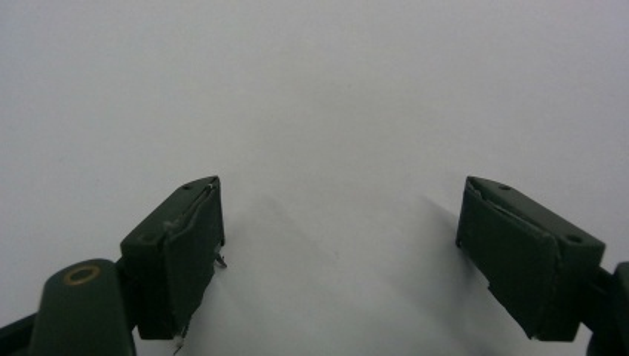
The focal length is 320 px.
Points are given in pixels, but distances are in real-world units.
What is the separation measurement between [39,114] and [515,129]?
193mm

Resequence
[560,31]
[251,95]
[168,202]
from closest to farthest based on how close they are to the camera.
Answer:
[168,202] → [251,95] → [560,31]

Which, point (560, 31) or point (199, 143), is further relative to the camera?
point (560, 31)

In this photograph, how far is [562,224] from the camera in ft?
0.21

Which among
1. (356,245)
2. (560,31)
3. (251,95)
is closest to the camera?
(356,245)

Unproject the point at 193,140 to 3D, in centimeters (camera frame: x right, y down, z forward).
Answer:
(-4.7, -1.5, 12.5)

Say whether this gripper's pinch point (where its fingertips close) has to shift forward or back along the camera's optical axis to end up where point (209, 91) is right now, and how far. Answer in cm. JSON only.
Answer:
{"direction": "forward", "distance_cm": 2.5}

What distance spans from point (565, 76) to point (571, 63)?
1.0 cm

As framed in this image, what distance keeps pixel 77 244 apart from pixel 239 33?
11.2cm

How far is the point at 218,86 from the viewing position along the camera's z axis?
138mm

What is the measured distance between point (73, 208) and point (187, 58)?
7.8cm

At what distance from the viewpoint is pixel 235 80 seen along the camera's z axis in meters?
0.14

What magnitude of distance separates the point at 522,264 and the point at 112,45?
181 millimetres

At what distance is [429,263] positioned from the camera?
4.04 inches

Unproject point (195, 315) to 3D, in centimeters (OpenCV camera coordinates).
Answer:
(-3.5, 4.1, 9.5)

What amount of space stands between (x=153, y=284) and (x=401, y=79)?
122 mm

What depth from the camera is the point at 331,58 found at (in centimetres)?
14.6

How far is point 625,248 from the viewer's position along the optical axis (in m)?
0.10

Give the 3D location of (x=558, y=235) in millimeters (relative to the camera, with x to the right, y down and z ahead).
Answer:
(47, 11, 62)

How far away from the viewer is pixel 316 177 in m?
0.12

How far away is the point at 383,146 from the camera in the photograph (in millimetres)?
124

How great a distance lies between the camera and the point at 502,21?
0.16 meters

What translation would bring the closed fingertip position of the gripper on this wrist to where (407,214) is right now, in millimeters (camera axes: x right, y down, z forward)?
(23, 6, -2)

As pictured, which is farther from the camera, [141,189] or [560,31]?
[560,31]

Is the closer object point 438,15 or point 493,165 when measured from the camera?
point 493,165

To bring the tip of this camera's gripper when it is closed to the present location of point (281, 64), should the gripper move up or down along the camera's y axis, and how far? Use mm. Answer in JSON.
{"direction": "up", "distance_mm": 57}

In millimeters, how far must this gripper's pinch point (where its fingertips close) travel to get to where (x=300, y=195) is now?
14
